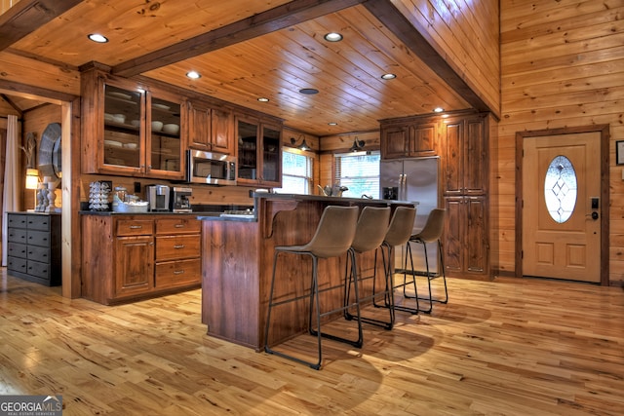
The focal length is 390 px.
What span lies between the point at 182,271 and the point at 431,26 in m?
3.42

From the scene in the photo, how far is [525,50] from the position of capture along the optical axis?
5520mm

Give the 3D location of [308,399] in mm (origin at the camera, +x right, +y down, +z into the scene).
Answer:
(-17, 963, 1971)

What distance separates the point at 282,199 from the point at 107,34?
212 cm

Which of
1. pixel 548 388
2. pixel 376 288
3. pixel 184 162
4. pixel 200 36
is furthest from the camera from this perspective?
pixel 184 162

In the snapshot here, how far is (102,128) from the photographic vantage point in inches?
156

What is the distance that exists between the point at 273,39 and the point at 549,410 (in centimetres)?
308

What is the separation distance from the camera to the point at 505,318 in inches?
136

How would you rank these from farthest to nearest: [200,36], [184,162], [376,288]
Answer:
[184,162] > [376,288] > [200,36]

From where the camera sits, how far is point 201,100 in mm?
4926

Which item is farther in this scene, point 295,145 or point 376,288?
point 295,145

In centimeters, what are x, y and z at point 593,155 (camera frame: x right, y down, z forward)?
(362, -68, 505)

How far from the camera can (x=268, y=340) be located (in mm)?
2678

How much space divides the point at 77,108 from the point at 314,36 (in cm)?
259

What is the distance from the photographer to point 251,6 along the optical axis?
2.75 m

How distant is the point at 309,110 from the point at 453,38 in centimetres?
253

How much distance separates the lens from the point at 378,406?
6.26ft

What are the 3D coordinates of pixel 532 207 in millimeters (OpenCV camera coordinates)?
(3061, -14, 5445)

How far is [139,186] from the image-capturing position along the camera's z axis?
15.1ft

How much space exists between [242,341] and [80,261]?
2333 millimetres

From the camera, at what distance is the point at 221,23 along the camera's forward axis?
303 cm

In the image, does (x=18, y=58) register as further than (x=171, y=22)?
Yes

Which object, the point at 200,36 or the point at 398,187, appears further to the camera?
the point at 398,187
